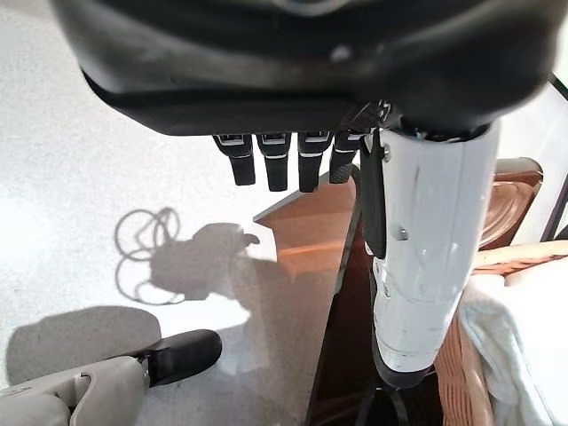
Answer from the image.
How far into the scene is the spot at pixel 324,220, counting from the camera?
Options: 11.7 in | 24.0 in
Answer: 24.0 in
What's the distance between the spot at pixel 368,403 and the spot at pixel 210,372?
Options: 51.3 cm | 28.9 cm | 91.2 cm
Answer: 28.9 cm
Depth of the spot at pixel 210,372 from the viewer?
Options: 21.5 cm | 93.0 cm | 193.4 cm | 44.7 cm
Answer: 44.7 cm
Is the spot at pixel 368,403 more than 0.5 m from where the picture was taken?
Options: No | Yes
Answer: No
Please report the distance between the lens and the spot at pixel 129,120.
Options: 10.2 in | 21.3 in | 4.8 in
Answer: 21.3 in
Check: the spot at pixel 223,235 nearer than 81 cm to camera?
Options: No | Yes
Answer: Yes
